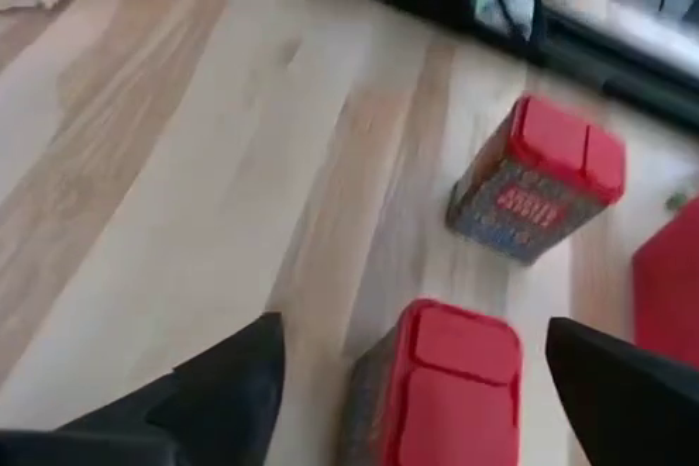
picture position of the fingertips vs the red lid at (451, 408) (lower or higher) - higher
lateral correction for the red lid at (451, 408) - right
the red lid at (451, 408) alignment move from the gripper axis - 1 centimeter right, then 4 centimeters down
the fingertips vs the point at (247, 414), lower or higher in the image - higher
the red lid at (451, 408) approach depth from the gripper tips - 3 centimeters
